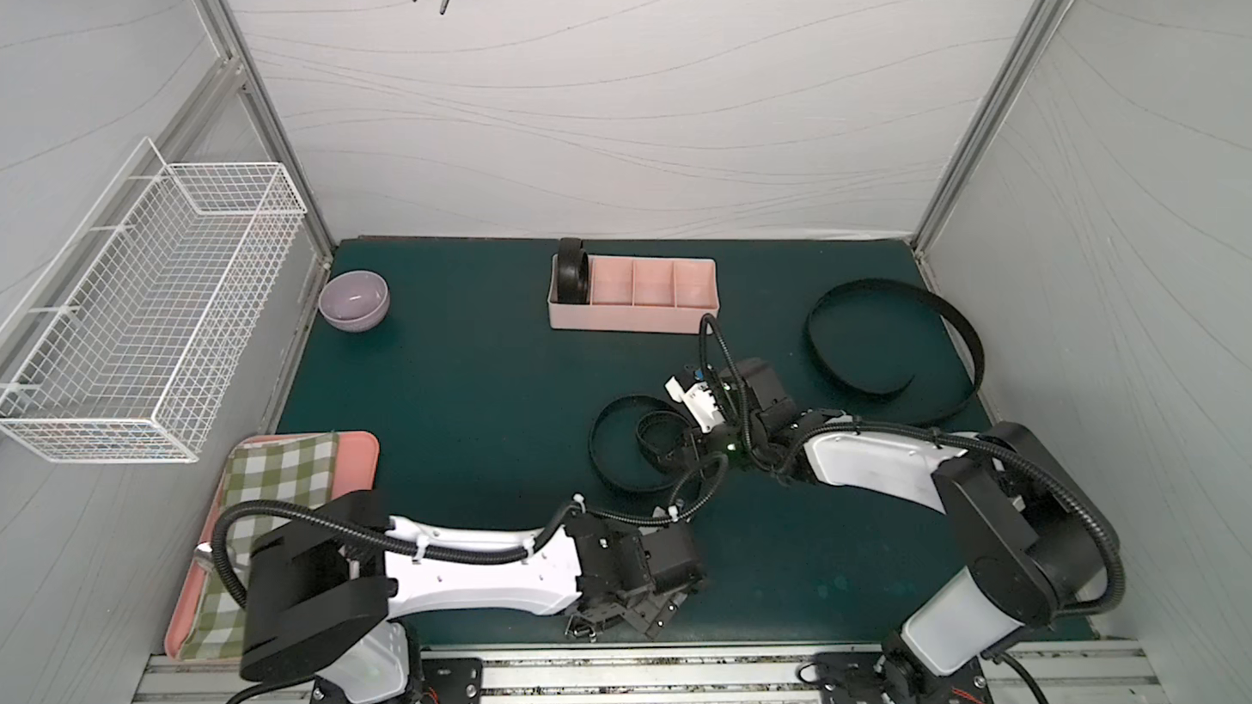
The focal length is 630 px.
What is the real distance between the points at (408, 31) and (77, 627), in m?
0.840
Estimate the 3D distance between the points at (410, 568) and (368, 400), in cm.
62.3
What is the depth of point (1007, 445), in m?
0.503
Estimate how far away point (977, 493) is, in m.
0.478
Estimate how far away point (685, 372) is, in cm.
85.0
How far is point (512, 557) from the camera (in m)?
0.506
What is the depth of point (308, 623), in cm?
42.5
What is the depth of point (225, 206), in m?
0.816
